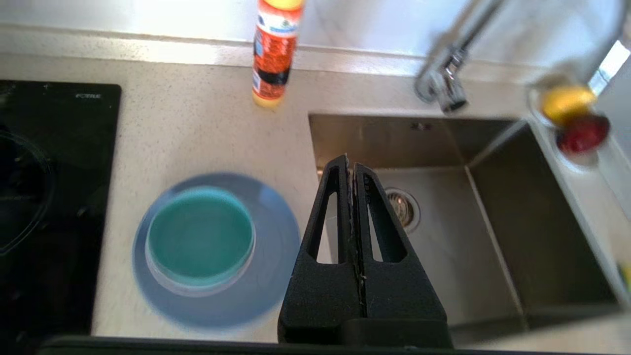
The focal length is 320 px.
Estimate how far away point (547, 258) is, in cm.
68.0
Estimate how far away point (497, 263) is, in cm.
77.1
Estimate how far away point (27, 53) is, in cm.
49.4
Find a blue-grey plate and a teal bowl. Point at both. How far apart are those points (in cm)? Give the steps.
Blue-grey plate: pixel (228, 308), depth ≈ 38.8 cm
Teal bowl: pixel (200, 243), depth ≈ 38.3 cm
Gap across the image ≈ 8.7 cm
Depth gap = 38.8 - 38.3 = 0.5 cm
Total distance = √(gap across the image² + depth gap²) = √(8.7² + 0.5²) = 8.7 cm
